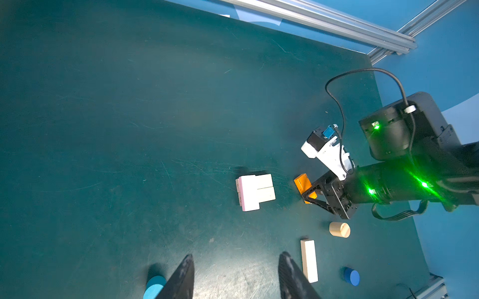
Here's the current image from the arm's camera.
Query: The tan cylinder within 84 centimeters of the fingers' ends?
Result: Yep
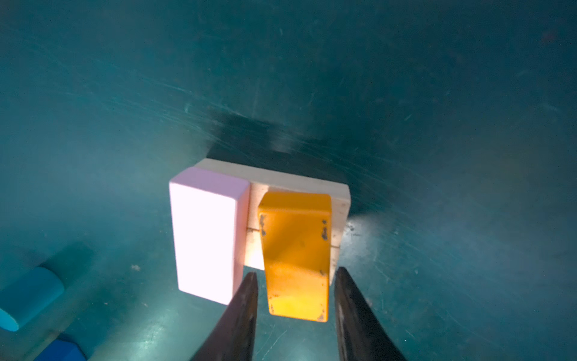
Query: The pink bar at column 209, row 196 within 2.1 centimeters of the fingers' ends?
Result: Nope
